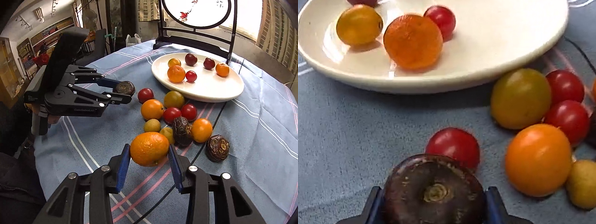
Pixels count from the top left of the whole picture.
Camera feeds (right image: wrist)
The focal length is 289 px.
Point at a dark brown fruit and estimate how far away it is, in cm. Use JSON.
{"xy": [433, 203], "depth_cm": 10.7}
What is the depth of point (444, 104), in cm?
20.1
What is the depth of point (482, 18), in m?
0.26
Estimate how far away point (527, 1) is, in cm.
26.8
